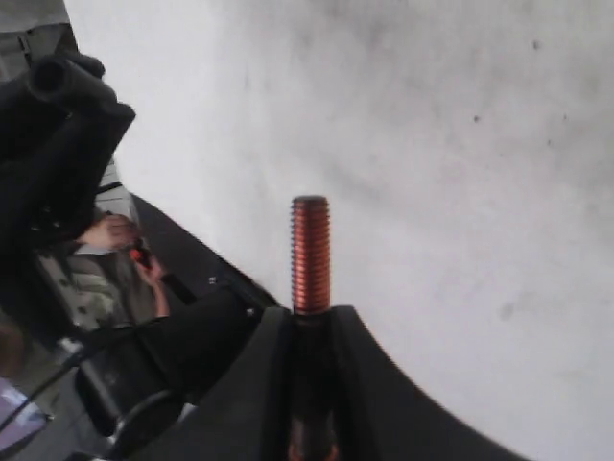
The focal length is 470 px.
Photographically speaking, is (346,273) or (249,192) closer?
(346,273)

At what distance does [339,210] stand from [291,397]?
0.199 m

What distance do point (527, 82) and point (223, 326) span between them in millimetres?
356

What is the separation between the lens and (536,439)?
238 mm

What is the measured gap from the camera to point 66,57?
0.600 feet

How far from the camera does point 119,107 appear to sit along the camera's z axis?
0.626 ft

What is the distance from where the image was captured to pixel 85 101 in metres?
0.179

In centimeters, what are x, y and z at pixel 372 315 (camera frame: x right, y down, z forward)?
(4.2, 7.0, 31.3)

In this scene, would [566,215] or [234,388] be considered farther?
[566,215]

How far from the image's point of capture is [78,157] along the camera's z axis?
0.196 meters

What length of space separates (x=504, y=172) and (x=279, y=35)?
15.3 cm

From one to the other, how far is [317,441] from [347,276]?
0.213m

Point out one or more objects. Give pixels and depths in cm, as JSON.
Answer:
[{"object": "copper bolt", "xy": [309, 252], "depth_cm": 10.6}]

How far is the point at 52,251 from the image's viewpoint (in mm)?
217

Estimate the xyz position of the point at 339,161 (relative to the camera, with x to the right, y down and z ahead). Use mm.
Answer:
(17, -29, 279)

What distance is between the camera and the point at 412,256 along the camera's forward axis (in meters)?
0.261

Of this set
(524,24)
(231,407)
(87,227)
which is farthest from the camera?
(87,227)

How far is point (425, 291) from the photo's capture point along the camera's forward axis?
26.3 cm
